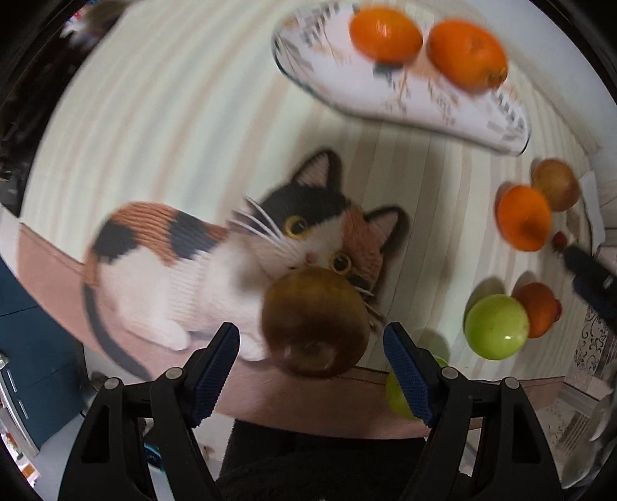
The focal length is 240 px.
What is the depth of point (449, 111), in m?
0.16
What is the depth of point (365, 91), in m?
0.15
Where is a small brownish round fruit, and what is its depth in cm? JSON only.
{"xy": [313, 315], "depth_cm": 11.1}
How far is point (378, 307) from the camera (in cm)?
16.8
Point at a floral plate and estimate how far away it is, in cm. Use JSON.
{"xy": [382, 89], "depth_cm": 15.2}
